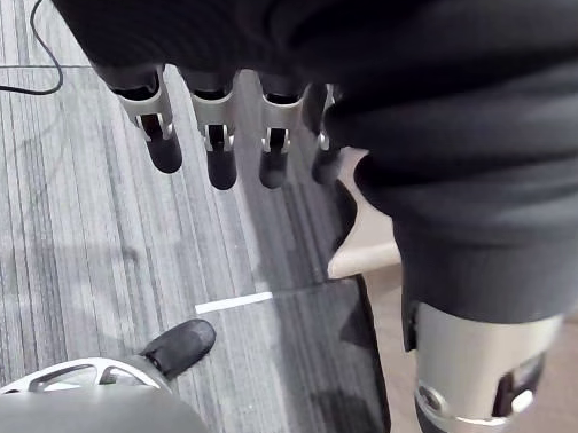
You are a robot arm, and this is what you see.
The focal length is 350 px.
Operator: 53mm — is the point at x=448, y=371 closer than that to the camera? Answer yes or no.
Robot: No.
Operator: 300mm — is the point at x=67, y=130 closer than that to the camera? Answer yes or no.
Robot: No.
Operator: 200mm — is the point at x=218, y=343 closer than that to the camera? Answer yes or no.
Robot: No.
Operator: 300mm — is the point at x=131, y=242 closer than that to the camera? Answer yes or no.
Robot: No.
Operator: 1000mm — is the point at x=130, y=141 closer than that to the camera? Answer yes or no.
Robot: Yes.
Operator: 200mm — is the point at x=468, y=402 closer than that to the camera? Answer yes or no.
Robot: Yes.
